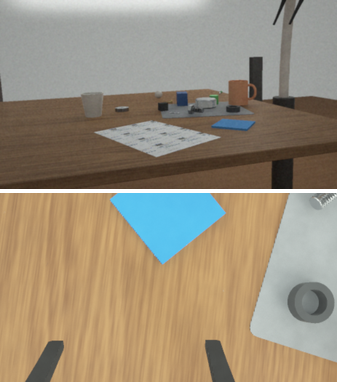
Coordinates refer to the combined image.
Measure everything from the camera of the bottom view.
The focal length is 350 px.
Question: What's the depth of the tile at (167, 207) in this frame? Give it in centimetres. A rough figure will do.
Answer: around 43 cm

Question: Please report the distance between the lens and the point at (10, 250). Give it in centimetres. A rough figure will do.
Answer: around 41 cm

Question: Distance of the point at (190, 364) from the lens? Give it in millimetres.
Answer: around 435 mm

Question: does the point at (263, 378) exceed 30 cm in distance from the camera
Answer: yes

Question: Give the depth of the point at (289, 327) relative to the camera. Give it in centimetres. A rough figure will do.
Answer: around 45 cm

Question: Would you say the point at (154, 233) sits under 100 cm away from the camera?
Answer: yes

